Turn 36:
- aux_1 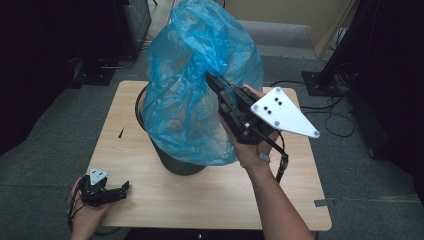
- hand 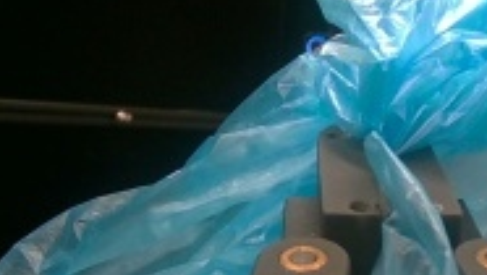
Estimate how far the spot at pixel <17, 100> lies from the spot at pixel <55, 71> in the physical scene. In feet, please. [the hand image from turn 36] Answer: 0.3
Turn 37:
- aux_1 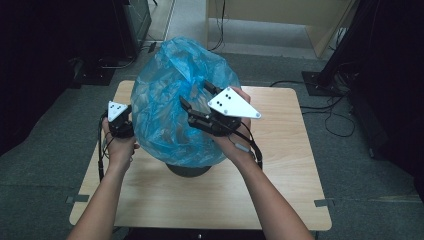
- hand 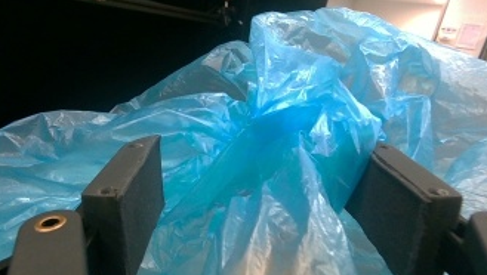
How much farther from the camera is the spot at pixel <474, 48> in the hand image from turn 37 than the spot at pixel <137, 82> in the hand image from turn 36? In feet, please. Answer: 9.0
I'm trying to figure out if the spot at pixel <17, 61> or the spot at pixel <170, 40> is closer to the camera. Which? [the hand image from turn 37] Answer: spot at pixel <17, 61>
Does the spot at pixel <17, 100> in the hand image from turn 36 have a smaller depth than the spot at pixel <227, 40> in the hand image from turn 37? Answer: yes
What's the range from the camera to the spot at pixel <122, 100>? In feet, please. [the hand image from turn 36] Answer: 4.0
